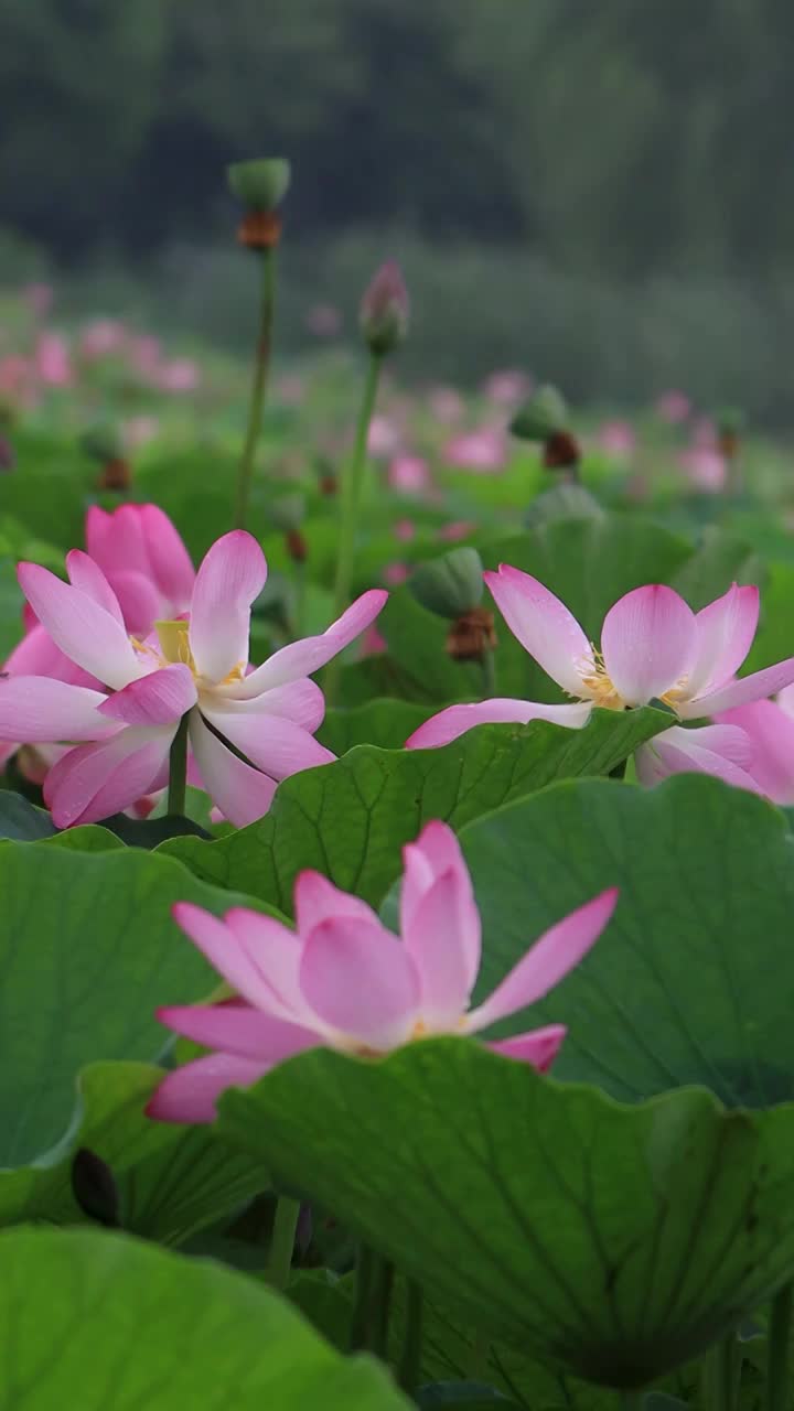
The green stem located at (x=351, y=505) appears at a camera distance of 7.0ft.
The open lotus flower located at (x=360, y=976) and the pink petal located at (x=492, y=715) differ in depth, and the closer of them is the open lotus flower.
Looking through the camera, the spot at pixel (x=730, y=1192) is about 4.0ft away.
In camera coordinates, the spot at pixel (x=688, y=870) has a depth of 4.4ft.
The distance of the pink petal located at (x=492, y=715) from the green stem located at (x=351, y=505) is about 2.1ft.
In the real scene, the spot at pixel (x=688, y=870) and the open lotus flower located at (x=360, y=976) are separated by 0.7ft, point to point.
